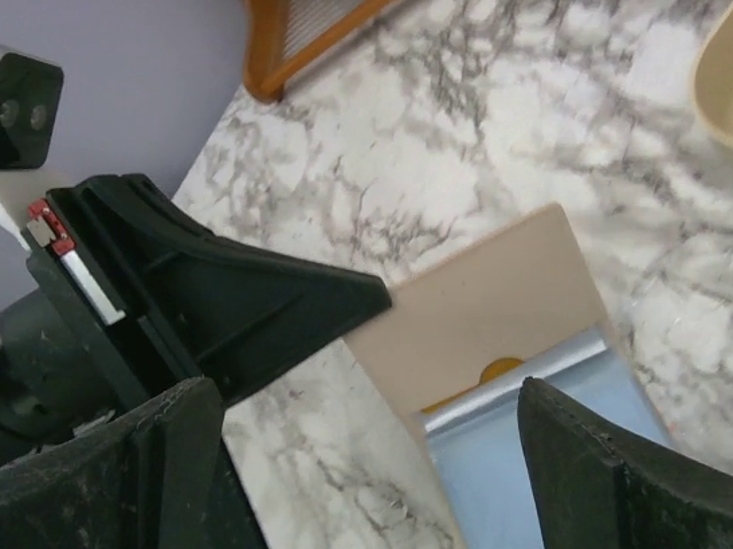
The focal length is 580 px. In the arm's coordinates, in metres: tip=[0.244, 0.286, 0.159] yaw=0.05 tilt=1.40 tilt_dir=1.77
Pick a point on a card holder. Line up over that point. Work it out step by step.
Card holder: at (496, 318)
Where the gripper would land: (601, 475)
Error right in the image: about -0.005 m
Error up in the image: about 0.051 m
Image right, in the arm's axes = (cos(yaw), sin(yaw)) = (cos(0.05), sin(0.05)) = (0.999, 0.050)
Image up, in the arm's axes = (-sin(yaw), cos(yaw)) = (-0.050, 0.999)
Move = error right * image right + error up * image up = -0.005 * (0.999, 0.050) + 0.051 * (-0.050, 0.999) = (-0.008, 0.051) m
Target = tip + move = (0.244, 0.286) + (-0.008, 0.051) = (0.236, 0.337) m
Length of the move = sqrt((-0.008)^2 + 0.051^2) = 0.052 m
Lined up before the move (within 0.02 m)? 0.052 >= 0.02, so no
